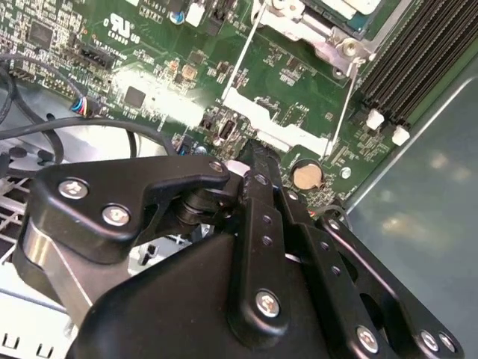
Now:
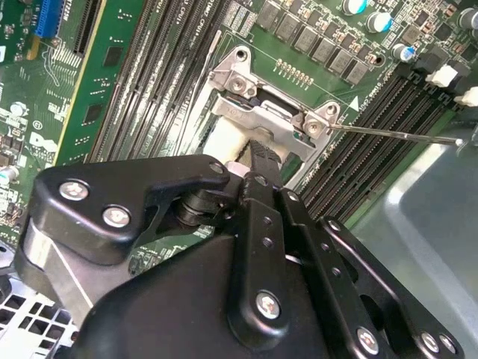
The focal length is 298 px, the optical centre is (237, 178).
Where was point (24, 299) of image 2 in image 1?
hidden
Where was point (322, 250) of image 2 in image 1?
on the gripper
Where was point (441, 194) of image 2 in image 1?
out of view
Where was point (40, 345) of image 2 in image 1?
hidden
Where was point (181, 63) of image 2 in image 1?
out of view
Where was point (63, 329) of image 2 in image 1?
hidden
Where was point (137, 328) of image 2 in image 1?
on the gripper
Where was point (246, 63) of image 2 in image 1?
out of view
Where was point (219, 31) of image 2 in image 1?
out of view
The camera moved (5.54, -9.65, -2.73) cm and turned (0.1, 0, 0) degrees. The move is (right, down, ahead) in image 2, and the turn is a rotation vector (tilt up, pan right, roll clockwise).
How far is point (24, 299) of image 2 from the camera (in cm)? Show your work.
Same point in image 1: hidden, so can't triangulate
Estimated depth ≈ 24.4 cm
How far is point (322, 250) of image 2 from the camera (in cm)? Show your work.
Same point in image 1: it moves with the camera, so can't triangulate
Estimated depth ≈ 9.1 cm
